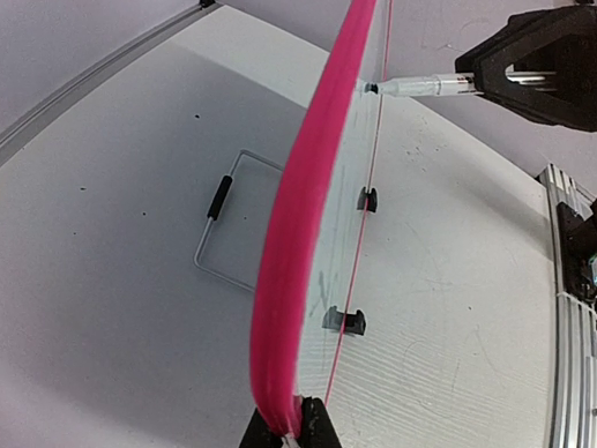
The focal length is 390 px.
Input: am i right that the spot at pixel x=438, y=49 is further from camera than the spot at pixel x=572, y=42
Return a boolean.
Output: True
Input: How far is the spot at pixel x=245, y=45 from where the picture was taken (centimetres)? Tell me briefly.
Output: Approximately 58.7 cm.
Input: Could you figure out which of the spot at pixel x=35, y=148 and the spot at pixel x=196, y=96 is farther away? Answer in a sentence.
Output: That would be the spot at pixel x=196, y=96.
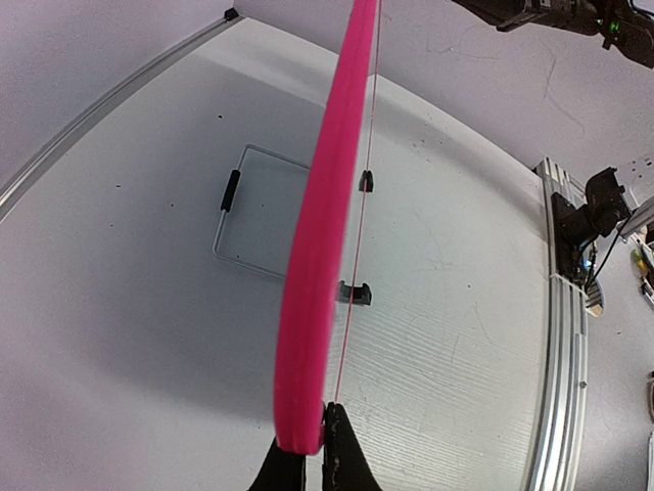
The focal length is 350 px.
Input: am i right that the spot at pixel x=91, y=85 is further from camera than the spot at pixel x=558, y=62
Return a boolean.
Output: False
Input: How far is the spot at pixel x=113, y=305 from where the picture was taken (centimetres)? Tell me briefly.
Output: Approximately 28.7 cm.
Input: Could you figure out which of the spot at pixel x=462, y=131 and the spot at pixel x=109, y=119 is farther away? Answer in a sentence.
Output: That would be the spot at pixel x=462, y=131.
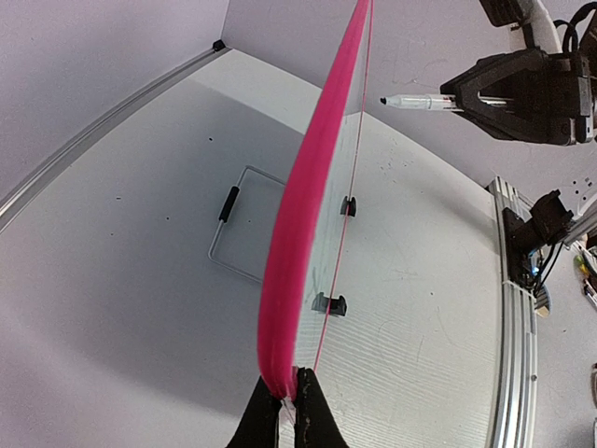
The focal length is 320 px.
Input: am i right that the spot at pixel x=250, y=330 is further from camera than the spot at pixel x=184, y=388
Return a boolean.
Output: True
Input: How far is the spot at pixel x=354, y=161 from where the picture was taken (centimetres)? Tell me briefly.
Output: Approximately 54.1 cm.
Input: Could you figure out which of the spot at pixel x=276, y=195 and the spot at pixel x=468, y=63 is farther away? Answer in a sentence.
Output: That would be the spot at pixel x=468, y=63.
